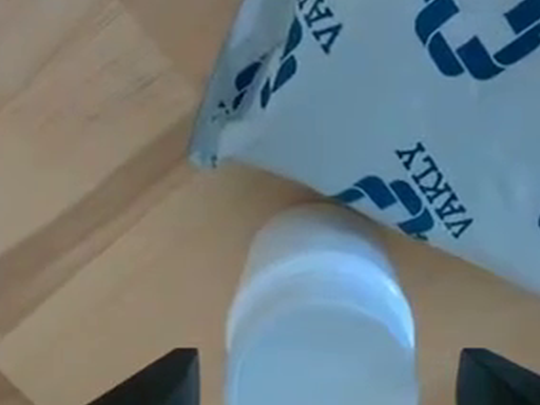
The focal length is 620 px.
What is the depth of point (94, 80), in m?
0.164
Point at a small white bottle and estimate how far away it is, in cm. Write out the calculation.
Location: (322, 364)
Endpoints: (225, 340), (413, 340)
Size in the image = 413 - 225 = 188 px
Actual size ≈ 3.4 cm
Distance from the camera = focal length × actual size / size in the image = 620 × 3.4 / 188 = 11.2 cm
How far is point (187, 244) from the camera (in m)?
0.175
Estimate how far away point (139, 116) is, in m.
0.166
